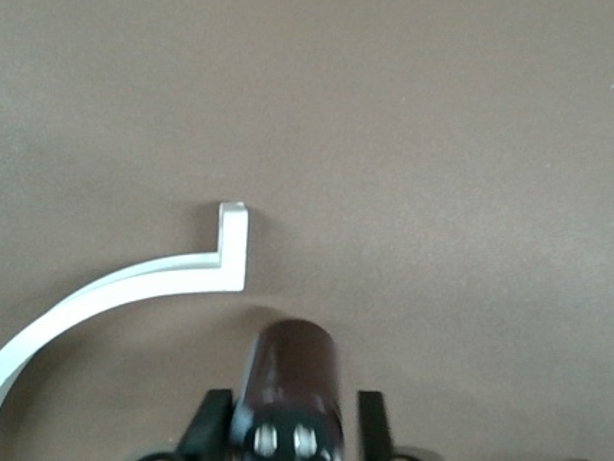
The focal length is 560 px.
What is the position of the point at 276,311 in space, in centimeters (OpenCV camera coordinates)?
(-1.1, 2.9, 19.6)

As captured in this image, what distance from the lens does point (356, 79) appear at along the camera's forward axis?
0.200m

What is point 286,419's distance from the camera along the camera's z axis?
13.0cm

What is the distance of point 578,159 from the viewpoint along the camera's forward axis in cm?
21.6

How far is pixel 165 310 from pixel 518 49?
16.2cm

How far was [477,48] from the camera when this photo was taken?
208 mm

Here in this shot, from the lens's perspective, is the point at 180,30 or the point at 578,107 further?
the point at 578,107

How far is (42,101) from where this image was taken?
18.2 cm

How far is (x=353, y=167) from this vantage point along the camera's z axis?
0.200 m

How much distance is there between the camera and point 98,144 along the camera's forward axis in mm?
186

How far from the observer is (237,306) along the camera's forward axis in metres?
0.194

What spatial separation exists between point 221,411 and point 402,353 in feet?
0.266

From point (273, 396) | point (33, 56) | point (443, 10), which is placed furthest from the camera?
point (443, 10)

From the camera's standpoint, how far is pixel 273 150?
0.641ft

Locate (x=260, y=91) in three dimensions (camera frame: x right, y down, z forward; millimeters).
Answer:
(-16, -48, 194)

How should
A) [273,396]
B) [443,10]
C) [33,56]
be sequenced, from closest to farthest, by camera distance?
[273,396], [33,56], [443,10]

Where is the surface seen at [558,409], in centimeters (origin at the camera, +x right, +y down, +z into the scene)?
(10.0, 7.1, 21.7)

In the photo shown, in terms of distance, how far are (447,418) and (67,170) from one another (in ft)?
0.529

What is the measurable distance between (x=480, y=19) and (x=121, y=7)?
0.129 meters

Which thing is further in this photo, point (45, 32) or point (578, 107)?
point (578, 107)

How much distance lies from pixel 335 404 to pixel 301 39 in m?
0.124

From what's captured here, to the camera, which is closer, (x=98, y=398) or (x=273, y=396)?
(x=273, y=396)

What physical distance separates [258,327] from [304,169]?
0.058 meters
